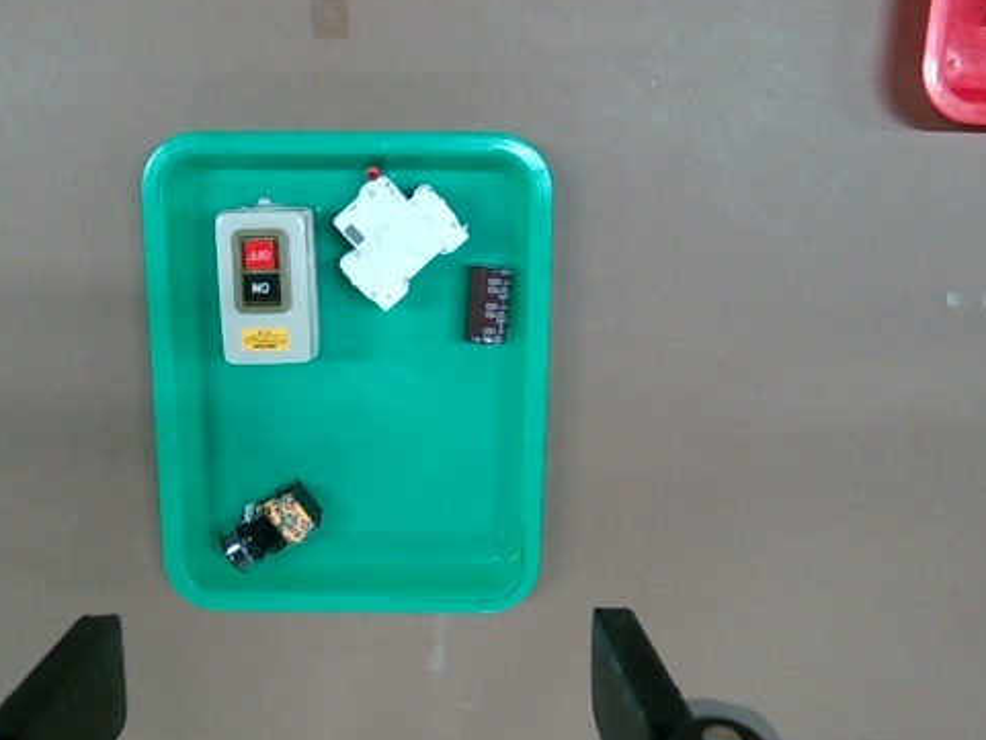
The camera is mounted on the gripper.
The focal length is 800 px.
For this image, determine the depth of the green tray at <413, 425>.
56.3cm.
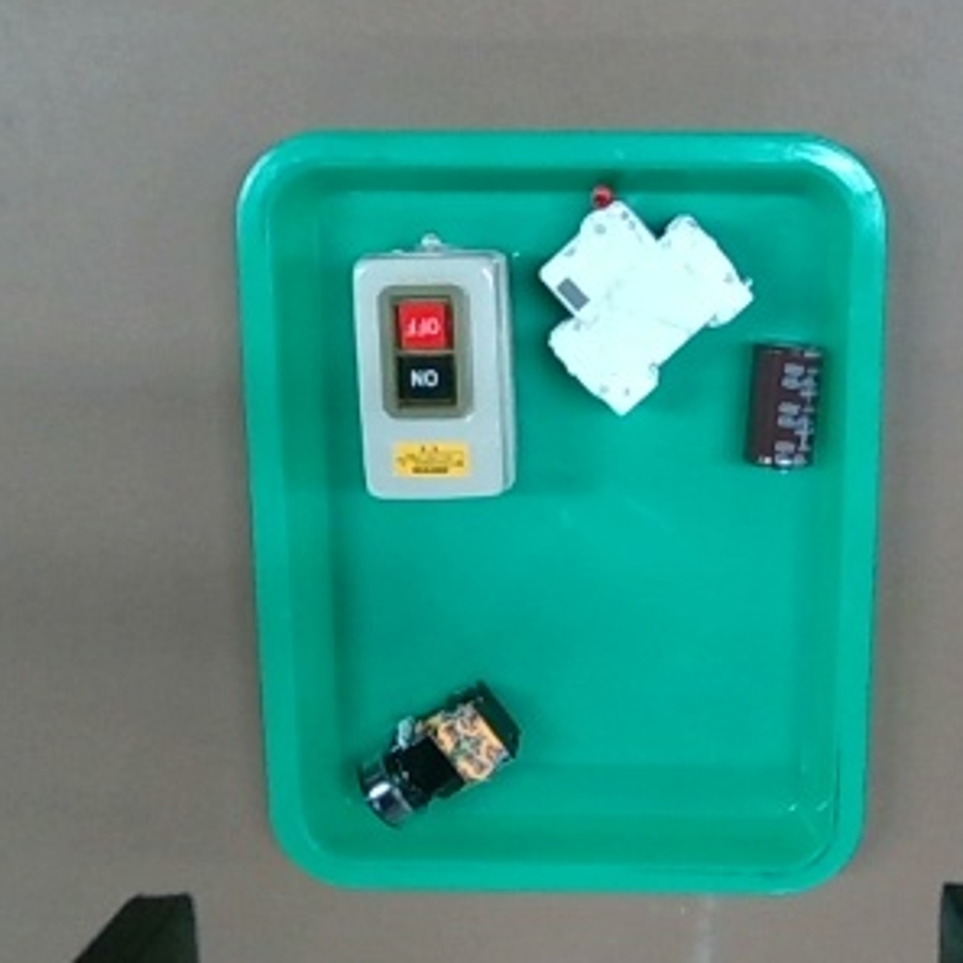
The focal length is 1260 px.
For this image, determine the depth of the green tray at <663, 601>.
56.3cm.
